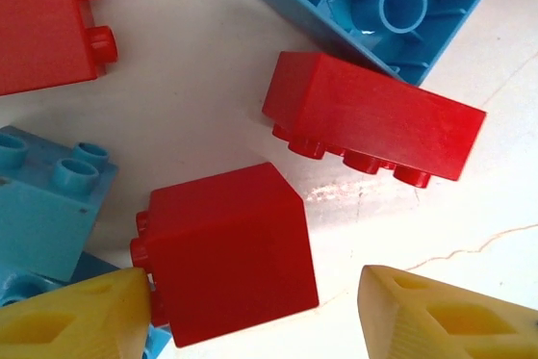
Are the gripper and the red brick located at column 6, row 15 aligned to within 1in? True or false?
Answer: false
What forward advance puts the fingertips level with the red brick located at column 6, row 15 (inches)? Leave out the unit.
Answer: 0.7
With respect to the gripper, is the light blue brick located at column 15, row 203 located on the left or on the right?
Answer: left
